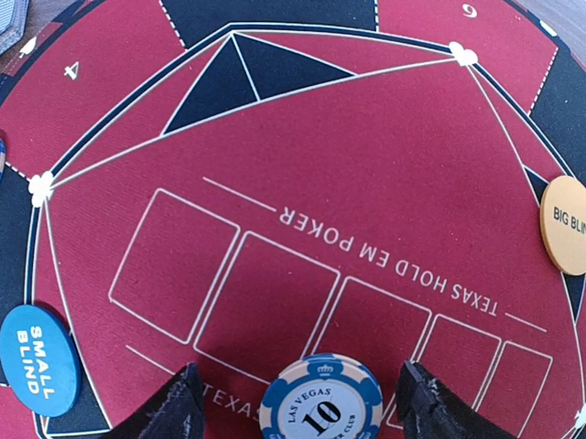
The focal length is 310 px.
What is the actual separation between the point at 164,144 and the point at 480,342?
0.144 m

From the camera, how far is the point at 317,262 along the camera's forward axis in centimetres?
10.4

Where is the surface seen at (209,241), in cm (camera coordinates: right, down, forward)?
(-3.0, 0.8, 10.3)

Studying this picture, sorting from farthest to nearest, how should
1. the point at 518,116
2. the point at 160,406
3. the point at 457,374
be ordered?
1. the point at 518,116
2. the point at 457,374
3. the point at 160,406

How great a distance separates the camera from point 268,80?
11.7 cm

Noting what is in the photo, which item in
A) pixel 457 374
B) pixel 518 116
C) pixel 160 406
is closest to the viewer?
pixel 160 406

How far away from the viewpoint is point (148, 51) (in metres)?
0.118

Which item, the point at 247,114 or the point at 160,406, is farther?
the point at 247,114

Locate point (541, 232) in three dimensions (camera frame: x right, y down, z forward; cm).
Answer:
(10.9, 0.7, 11.0)

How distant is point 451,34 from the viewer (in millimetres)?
129

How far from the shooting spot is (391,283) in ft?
0.339

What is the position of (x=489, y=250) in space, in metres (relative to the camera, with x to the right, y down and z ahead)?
(0.076, 0.013, 0.107)

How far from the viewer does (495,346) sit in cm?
10.0

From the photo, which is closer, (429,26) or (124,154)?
(124,154)

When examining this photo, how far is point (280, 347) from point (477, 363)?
0.077m

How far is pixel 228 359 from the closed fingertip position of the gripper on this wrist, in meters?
0.026

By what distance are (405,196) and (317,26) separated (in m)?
0.087

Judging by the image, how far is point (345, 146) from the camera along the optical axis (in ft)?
0.369

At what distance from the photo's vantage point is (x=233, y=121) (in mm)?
113

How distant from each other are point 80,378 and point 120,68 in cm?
13.4

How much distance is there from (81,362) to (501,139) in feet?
0.659

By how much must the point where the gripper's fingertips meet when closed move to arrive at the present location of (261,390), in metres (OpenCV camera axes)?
(-0.014, 0.004, 0.002)

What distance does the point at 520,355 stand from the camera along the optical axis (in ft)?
0.325

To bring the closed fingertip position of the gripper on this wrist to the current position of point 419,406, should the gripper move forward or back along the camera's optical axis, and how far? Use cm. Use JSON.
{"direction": "back", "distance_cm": 1.8}

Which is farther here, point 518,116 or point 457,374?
point 518,116

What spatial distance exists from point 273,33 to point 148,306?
0.123 meters

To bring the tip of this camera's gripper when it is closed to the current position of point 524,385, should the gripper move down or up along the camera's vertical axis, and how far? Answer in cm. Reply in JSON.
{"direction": "down", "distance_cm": 1.9}
